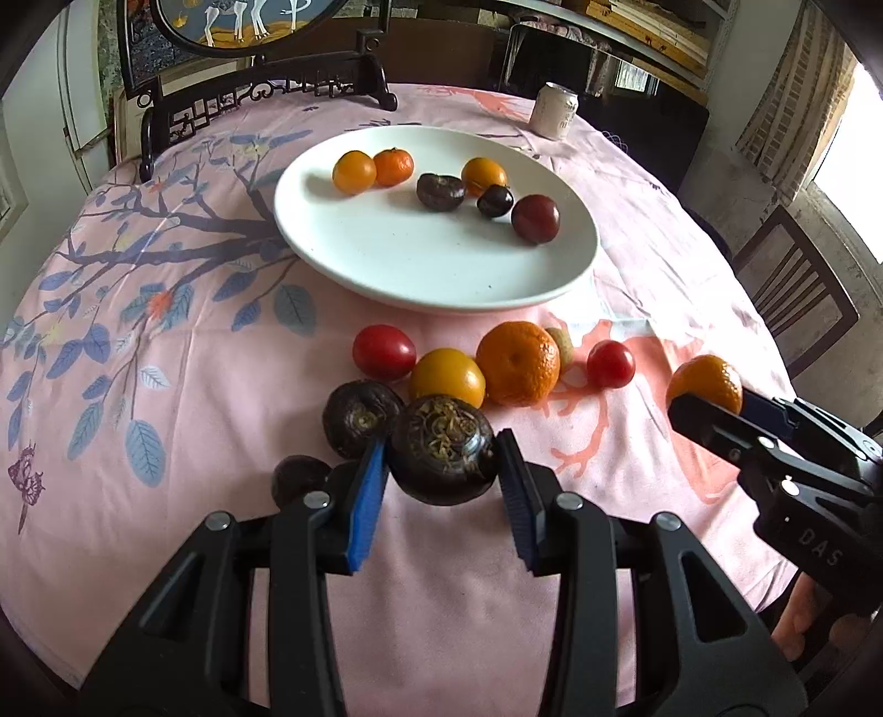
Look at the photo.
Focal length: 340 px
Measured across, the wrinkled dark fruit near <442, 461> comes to 1.4 inches.
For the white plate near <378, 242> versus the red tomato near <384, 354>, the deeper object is the white plate.
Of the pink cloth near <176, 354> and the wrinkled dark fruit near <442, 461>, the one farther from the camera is the pink cloth.
